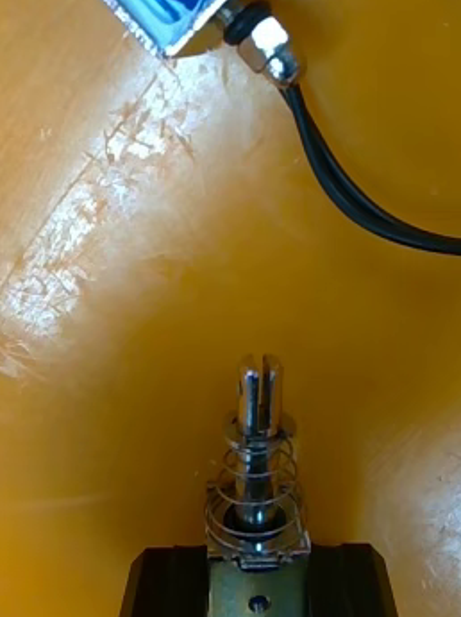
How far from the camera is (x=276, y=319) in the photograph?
0.095m

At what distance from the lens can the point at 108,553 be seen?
11.7cm

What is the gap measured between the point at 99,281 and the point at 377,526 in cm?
5.5

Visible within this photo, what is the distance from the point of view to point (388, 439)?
101 millimetres

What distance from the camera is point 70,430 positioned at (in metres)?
0.108

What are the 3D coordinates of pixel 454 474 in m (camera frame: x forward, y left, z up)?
(0.102, -0.032, -0.024)

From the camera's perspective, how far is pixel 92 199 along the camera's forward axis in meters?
0.091

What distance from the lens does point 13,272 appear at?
0.098m

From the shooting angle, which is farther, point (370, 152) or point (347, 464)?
point (347, 464)

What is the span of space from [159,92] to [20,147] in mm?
20

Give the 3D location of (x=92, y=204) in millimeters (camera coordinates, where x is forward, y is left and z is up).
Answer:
(92, 18, 14)

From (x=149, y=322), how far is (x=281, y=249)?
21 millimetres

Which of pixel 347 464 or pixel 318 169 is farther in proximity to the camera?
pixel 347 464

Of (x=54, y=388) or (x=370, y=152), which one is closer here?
(x=370, y=152)

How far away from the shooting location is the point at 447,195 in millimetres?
85

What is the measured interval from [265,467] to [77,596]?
4.8 centimetres

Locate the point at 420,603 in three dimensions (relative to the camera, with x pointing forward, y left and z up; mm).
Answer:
(114, -30, -46)

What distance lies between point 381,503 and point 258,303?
3.7cm

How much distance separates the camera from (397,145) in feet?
0.272

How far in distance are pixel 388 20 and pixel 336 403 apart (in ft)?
0.169

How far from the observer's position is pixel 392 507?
0.349 feet
